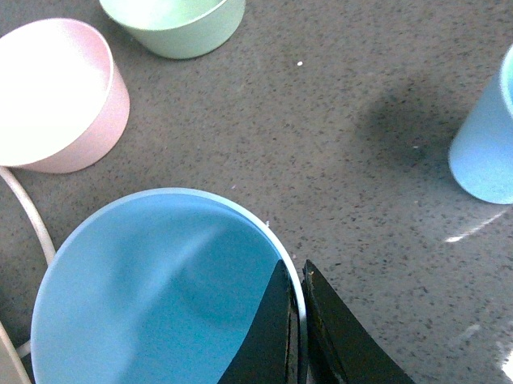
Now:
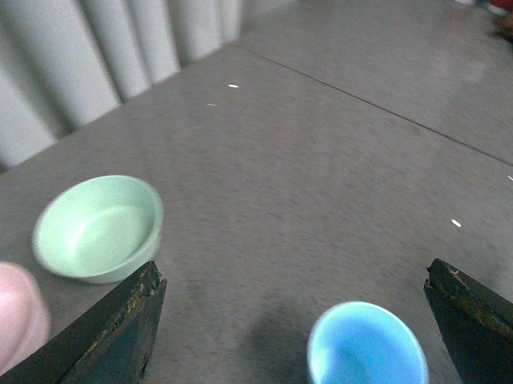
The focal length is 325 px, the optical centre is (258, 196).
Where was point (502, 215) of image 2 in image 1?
out of view
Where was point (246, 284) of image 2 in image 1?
[361, 57]
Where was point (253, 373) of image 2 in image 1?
[371, 155]
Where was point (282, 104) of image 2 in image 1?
out of view
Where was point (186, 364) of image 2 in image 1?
[288, 143]
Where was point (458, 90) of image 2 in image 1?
out of view
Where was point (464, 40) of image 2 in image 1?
out of view
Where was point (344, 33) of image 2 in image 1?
out of view
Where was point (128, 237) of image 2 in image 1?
[206, 6]
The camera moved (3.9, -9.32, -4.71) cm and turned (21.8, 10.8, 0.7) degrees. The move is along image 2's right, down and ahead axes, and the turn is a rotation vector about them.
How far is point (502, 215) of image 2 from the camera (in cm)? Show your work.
Match in image 1: out of view, so can't triangulate
Depth by eye: about 37.9 cm
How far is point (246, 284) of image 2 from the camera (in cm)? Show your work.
Match in image 1: (361, 57)
Lens distortion: small
With the camera's turn undone = (361, 57) rotated by (-21.8, -10.8, -0.7) degrees = (290, 190)
Shift in y = 190 - 284 = -94 px
Pixels from centre = 190 - 196 = -6 px
Depth = (focal length * move down - pixels from centre * move ahead) / shift = (325 * (-9.32) - (-6) * (-4.71)) / (-94) = (-3029 - 28.26) / (-94) = -3057.26 / (-94) = 32.5 cm
